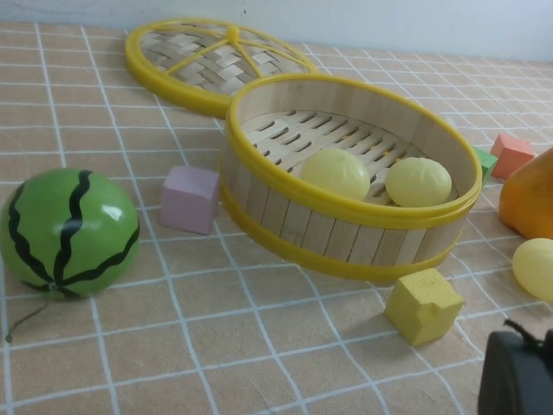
Query: Wider than 32 centimeters? I mean the basket at (x=370, y=241).
1. Yes 2. No
Result: 2. No
Query: Could you estimate how far the basket at (x=370, y=241) is from the camera?
1. 41 centimeters 2. 23 centimeters 3. 13 centimeters 4. 8 centimeters
Result: 1. 41 centimeters
